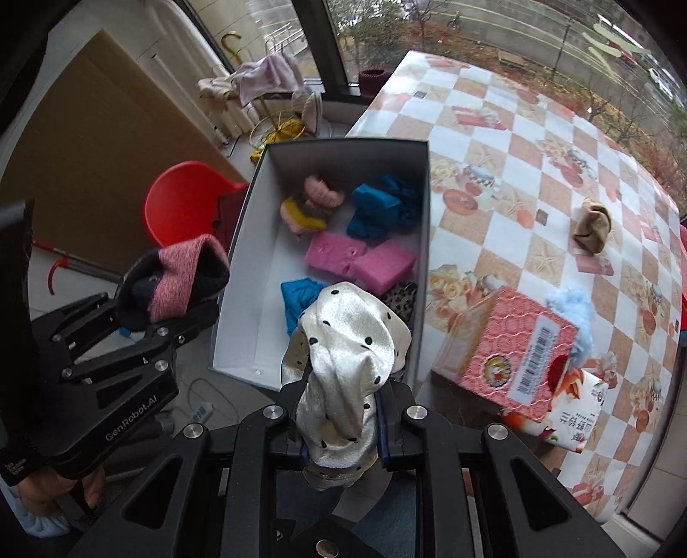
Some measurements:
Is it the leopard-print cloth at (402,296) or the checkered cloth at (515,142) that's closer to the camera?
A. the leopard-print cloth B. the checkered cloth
A

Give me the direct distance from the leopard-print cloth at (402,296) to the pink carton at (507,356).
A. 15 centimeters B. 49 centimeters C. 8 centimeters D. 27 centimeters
A

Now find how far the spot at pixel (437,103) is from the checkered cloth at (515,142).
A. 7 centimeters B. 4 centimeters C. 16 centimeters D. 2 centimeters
C

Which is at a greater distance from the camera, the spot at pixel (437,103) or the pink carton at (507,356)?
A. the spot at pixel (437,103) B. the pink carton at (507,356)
A

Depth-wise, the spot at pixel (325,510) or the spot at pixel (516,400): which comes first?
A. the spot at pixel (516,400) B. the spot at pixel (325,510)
A

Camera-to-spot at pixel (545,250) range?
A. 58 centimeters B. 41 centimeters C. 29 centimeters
C

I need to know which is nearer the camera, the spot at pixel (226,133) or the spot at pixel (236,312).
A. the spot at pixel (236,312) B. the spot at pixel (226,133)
A

